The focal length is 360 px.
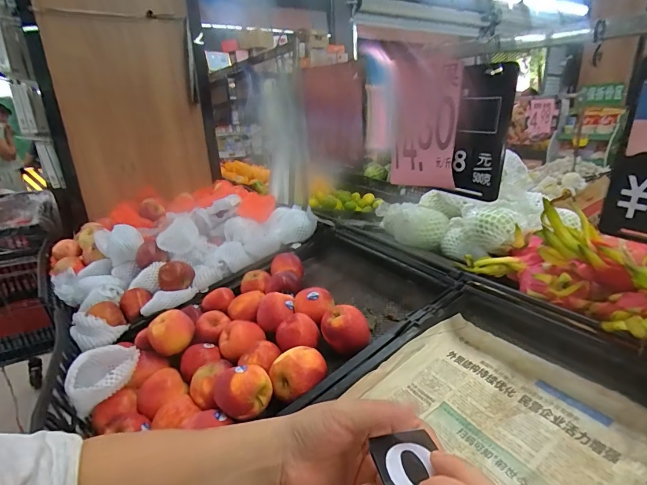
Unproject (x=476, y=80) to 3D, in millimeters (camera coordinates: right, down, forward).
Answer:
(224, -237, 534)

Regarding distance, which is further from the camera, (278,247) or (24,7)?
(24,7)

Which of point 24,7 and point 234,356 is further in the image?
point 24,7

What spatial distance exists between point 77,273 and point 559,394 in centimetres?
105.7

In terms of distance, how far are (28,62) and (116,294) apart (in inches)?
53.84

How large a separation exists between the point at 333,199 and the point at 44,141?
3.549 feet

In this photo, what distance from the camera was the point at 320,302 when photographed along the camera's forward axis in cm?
64.1

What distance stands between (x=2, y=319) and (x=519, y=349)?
1.866 m

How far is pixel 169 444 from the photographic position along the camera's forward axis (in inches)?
11.83

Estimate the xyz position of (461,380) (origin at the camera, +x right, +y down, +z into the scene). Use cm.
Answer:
(18.8, 18.7, 49.5)

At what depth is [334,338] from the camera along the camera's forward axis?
567 mm

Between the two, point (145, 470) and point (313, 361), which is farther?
point (313, 361)

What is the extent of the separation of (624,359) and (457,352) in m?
0.191

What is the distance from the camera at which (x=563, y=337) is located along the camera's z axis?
19.50 inches

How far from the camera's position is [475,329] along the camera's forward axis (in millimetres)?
563

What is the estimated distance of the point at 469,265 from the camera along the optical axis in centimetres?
66.1

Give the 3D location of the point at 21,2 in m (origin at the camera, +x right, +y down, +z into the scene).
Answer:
(-1.077, -0.859, 1.301)

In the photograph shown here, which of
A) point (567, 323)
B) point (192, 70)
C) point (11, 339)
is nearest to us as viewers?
point (567, 323)

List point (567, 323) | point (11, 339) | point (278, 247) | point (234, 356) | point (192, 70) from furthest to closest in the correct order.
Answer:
point (11, 339) → point (192, 70) → point (278, 247) → point (234, 356) → point (567, 323)

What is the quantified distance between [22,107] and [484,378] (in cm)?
172.1

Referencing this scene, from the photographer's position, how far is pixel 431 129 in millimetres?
594

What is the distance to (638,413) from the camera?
1.299 ft

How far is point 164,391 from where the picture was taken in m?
0.560
